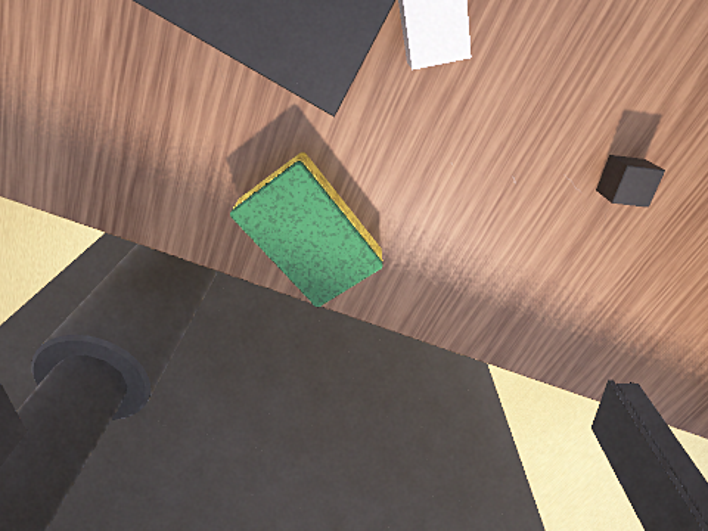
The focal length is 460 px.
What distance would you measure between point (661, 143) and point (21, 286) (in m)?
1.305

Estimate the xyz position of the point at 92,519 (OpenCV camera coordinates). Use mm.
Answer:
(-261, 255, 474)

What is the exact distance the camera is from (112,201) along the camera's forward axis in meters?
0.319

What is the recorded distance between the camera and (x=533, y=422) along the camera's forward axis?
1337mm

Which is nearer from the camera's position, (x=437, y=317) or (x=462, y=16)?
(x=462, y=16)

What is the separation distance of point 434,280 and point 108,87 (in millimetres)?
246

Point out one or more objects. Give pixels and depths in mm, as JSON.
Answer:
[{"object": "sponge", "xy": [309, 230], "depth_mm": 298}, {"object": "block", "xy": [630, 180], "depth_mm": 279}]

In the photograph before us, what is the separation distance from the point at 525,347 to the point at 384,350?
54.0cm

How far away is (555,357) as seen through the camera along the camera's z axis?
379 millimetres

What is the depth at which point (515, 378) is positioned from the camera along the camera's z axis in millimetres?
1255

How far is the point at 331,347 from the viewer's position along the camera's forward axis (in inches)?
33.22

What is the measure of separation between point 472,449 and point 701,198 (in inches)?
22.78

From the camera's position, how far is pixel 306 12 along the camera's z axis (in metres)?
0.211

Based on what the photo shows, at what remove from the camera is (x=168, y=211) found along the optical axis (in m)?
0.322

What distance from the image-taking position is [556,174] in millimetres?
303

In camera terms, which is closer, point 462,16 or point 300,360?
point 462,16

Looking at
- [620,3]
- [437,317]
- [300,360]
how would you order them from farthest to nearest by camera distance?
[300,360]
[437,317]
[620,3]

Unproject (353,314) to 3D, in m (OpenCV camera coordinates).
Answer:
(0.000, 0.039, 0.361)
